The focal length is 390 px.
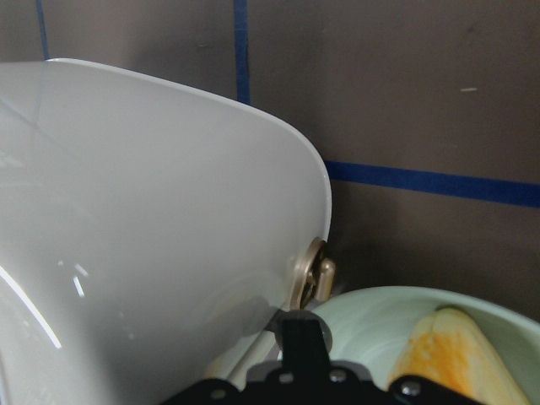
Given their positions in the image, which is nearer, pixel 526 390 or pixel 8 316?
pixel 8 316

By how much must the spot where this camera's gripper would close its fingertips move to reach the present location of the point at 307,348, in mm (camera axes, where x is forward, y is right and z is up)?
(-28, 0, 8)

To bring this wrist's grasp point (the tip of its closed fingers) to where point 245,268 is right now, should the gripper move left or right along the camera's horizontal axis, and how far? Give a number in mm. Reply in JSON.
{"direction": "left", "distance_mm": 21}

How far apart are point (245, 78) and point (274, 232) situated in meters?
0.119

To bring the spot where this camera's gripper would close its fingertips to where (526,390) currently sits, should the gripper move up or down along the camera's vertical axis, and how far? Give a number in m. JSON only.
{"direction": "down", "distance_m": 0.026}

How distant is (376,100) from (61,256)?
15.2 centimetres

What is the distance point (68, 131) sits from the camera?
136 millimetres

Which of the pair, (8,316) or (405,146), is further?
(405,146)

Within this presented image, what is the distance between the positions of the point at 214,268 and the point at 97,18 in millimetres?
274

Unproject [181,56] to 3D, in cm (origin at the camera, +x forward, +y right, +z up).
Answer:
(26.3, -6.0, 9.8)

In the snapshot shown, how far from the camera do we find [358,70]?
0.193 m

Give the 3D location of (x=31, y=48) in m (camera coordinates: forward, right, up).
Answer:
(0.385, -0.237, 0.152)

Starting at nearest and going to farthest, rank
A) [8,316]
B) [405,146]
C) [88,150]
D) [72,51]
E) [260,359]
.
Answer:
[8,316], [88,150], [260,359], [405,146], [72,51]

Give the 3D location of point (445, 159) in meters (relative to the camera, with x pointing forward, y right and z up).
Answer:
(0.178, 0.079, 0.019)

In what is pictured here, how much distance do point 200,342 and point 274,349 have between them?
5.1cm

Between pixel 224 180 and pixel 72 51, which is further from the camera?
pixel 72 51

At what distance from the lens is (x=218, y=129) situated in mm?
170

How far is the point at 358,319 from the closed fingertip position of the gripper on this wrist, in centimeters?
6.8

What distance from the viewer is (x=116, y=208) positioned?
0.117 m

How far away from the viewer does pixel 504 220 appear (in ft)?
0.553

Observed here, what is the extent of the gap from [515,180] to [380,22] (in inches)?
3.61

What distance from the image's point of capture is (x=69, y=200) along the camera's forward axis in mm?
113

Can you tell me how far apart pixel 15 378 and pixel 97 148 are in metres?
0.073

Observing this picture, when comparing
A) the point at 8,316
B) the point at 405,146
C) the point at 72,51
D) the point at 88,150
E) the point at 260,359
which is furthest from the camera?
the point at 72,51

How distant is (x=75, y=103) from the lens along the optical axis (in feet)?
0.504

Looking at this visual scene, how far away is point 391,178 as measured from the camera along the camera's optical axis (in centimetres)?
19.5

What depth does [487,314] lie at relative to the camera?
168 millimetres
